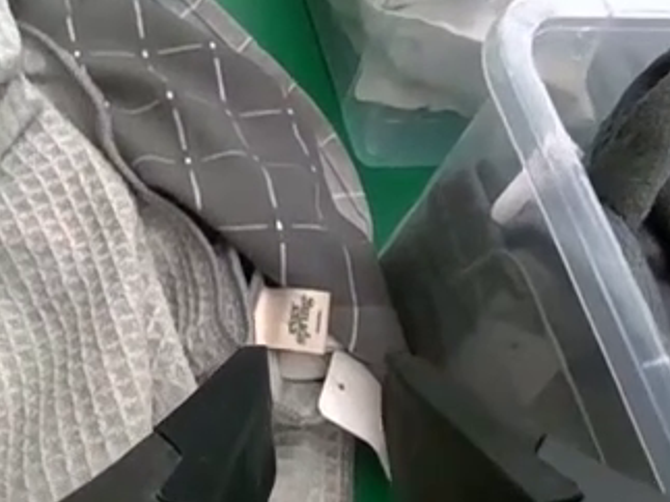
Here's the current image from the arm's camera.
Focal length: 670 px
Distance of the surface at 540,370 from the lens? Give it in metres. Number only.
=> 0.222
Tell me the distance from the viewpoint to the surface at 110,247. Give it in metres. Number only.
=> 0.233
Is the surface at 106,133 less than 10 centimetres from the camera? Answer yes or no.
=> No.
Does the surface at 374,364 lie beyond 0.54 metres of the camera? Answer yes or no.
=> No.
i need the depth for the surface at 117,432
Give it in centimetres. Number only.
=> 21.7
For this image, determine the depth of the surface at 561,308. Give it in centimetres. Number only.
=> 20.7
